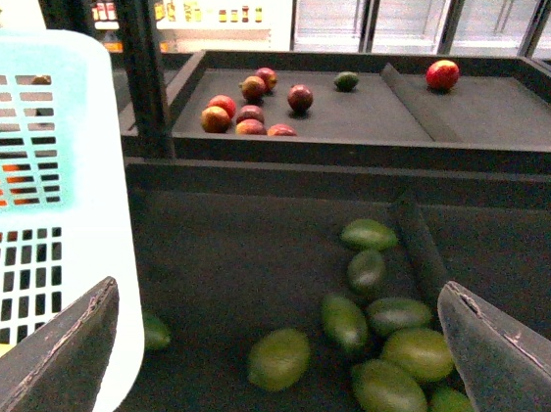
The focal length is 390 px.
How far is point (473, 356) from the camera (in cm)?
8.7
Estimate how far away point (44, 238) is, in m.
0.401
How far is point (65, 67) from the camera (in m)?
0.306
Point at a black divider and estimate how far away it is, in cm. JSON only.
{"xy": [422, 251], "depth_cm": 65.4}
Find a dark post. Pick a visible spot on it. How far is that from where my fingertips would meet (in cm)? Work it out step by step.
Where the fingertips would meet: pixel (277, 293), depth ≈ 10.0 cm
Dark post: pixel (143, 55), depth ≈ 74.8 cm
Forward = object depth − fingertip depth = 74.8 − 10.0 = 64.8 cm
Right of the fingertips ≈ -20.6 cm
Down from the fingertips ≈ -31.4 cm
Straight-line distance = √(forward² + right² + down²) = √(64.8² + (-20.6)² + (-31.4)²) = 74.9 cm
